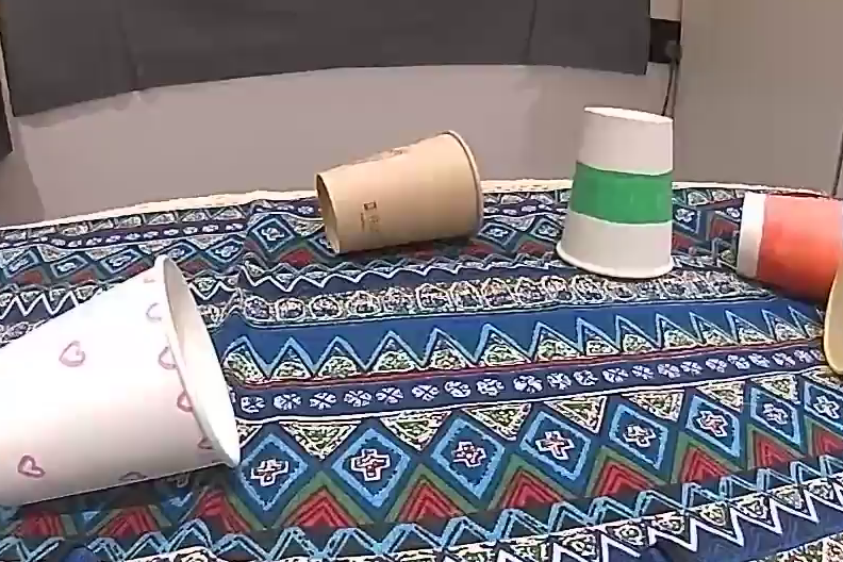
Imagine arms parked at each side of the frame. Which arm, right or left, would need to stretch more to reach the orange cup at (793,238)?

left

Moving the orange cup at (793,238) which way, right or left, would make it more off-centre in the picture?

right

